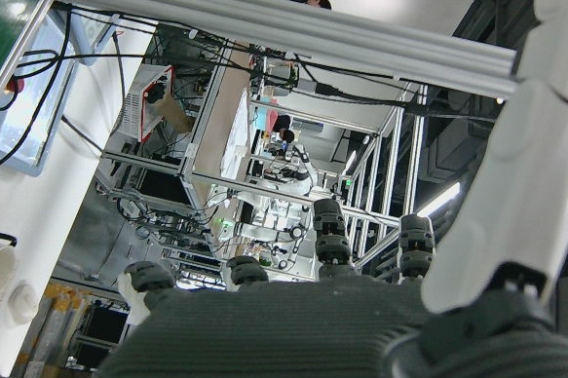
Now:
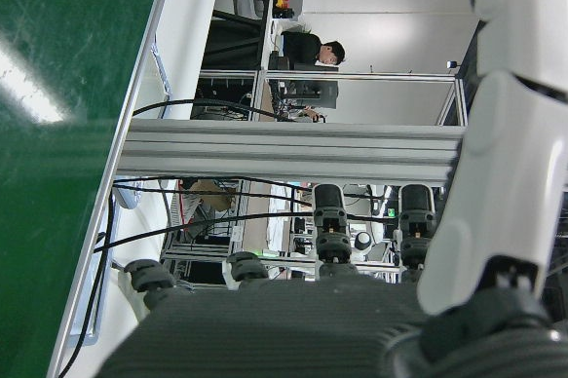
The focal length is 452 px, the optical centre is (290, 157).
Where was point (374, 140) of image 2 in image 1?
[290, 12]
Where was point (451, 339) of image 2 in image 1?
on the gripper
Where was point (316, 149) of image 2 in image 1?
[242, 9]
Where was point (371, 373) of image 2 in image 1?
on the gripper
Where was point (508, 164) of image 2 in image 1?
moved
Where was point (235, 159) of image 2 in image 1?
[175, 5]
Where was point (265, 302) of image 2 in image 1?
on the gripper
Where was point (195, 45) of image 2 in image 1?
out of view
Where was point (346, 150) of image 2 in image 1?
[266, 15]
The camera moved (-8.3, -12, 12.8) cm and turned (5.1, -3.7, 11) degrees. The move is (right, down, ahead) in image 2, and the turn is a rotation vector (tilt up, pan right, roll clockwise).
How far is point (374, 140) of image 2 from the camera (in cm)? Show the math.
In image 1: (290, 12)
Lens distortion: small
With the camera's turn undone = (290, 12) rotated by (-5.1, 3.7, -11) degrees = (295, 55)
Parallax in y = 55 − 140 = -85 px
Pixels from centre = 55 − 157 = -102 px
Depth = (focal length × move down − pixels from centre × move ahead) ÷ parallax = (452 × (-12) − (-102) × 12.8) ÷ (-85) = (-5424 − (-1305.6)) ÷ (-85) = -4118.4 ÷ (-85) = 48.5 cm
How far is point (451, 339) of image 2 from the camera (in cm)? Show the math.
In image 1: it moves with the camera, so can't triangulate
Depth by eye ≈ 8.8 cm
